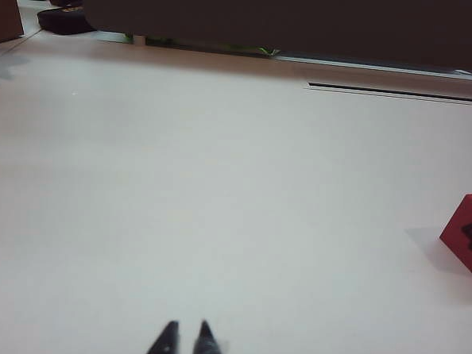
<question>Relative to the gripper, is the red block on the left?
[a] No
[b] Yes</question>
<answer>a</answer>
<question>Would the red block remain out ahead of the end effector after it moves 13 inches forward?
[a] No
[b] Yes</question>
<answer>a</answer>
